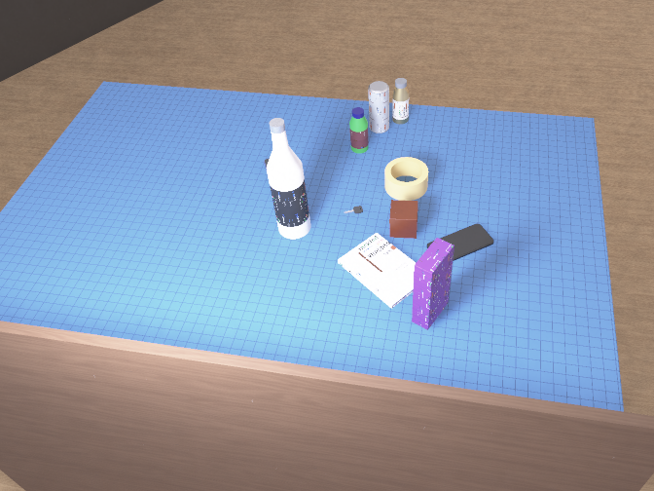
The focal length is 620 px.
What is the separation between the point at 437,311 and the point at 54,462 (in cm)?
101.5

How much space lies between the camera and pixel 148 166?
163.7 cm

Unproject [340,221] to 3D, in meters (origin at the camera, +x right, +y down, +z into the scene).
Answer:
(0.031, -0.056, 1.450)

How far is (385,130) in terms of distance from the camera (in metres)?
1.648

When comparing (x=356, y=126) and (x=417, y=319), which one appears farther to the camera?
(x=356, y=126)

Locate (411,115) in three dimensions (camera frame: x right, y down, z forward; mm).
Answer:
(233, -359, 1698)

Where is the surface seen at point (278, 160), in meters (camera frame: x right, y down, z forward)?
(-0.098, -0.174, 1.270)

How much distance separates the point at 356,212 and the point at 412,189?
5.59 inches

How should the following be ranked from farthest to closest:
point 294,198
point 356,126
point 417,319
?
point 356,126
point 294,198
point 417,319

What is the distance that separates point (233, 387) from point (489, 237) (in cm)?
67.3

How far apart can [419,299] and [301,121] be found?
2.445ft

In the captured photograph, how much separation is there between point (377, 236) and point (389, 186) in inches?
5.78

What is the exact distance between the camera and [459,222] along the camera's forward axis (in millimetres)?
1418

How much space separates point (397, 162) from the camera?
150.1cm

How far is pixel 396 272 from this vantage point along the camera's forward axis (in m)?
1.322

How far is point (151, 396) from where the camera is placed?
1.115 metres

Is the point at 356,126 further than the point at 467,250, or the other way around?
the point at 356,126

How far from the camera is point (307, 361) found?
1.206 metres

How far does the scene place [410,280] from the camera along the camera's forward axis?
1305 mm

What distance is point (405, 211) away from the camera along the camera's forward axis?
136.9 centimetres

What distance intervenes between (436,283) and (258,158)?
68.3 cm

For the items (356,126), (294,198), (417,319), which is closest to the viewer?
(417,319)
